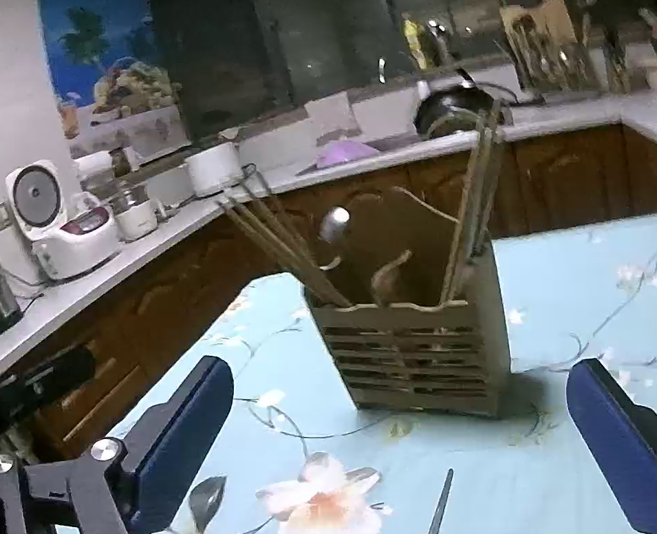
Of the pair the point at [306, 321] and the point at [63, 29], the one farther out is the point at [63, 29].
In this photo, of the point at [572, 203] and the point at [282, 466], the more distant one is the point at [572, 203].
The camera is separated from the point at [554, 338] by 13.8 inches.
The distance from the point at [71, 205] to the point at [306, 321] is 46.1 inches.
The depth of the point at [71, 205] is 50.4 inches.
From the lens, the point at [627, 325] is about 12.5 inches away.
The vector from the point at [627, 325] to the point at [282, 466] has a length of 13.2 inches.
